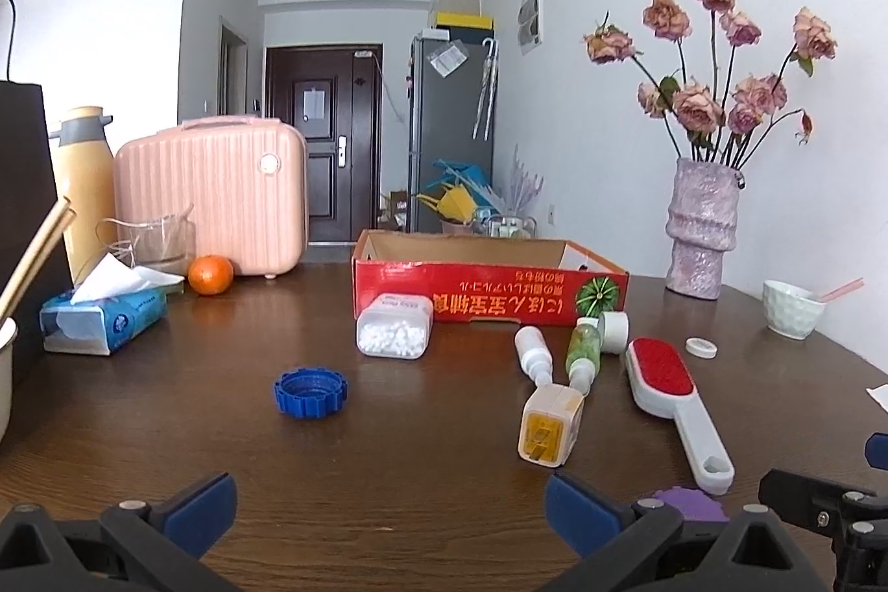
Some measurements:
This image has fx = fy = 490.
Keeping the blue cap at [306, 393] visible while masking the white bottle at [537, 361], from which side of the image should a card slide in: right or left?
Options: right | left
right
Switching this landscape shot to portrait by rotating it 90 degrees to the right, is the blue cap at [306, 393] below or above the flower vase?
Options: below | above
above
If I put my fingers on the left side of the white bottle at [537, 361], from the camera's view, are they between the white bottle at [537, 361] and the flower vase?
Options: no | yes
no
